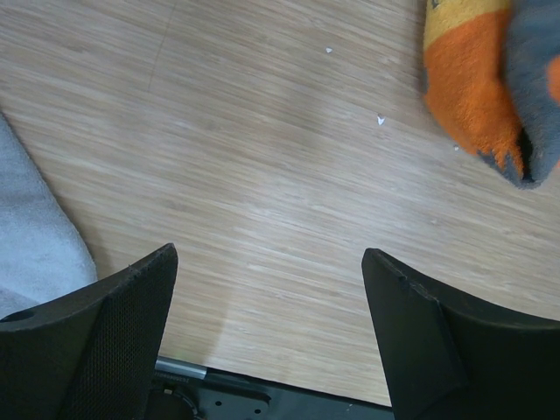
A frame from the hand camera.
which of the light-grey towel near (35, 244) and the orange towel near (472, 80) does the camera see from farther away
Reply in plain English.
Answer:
Measured from the camera, the farther of the light-grey towel near (35, 244) and the orange towel near (472, 80) is the light-grey towel.
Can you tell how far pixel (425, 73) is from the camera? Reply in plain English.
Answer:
Relative to the camera, pixel (425, 73) sits at a depth of 0.226 m.
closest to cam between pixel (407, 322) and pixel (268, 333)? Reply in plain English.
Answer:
Looking at pixel (407, 322) and pixel (268, 333), the camera sits closer to pixel (407, 322).
